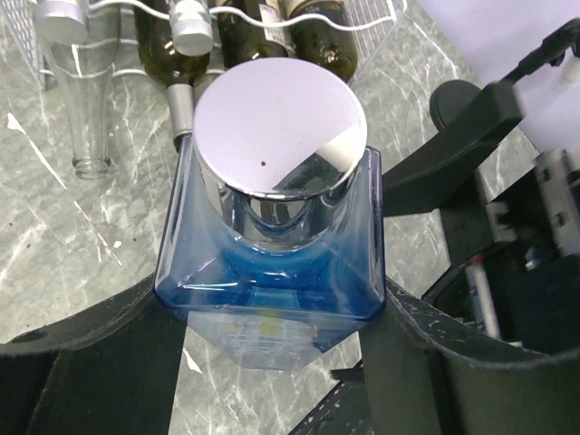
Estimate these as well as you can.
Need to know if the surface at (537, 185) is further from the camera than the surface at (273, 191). Yes.
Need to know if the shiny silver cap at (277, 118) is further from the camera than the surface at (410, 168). No.
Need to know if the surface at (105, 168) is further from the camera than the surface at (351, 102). Yes.
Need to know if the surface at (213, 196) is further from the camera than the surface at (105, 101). No.
